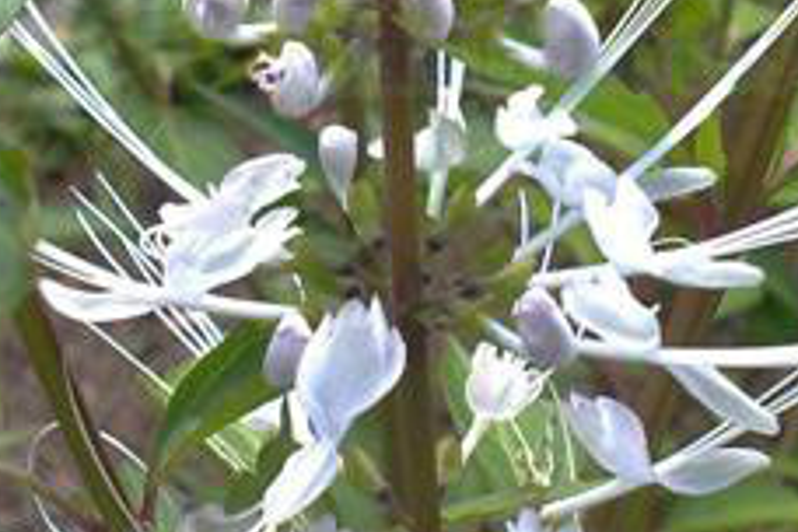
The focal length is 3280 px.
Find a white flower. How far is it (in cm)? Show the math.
Position in the image: (344, 372)
Opposite edges: (306, 442), (379, 302)
Apparent size = √((379 − 306)² + (442 − 302)²) = 158 px
Physical size ≈ 2.0 cm
Distance = focal length × physical size / apparent size = 3280 × 2.0 / 158 = 41.5 cm
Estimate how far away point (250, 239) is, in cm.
42.5
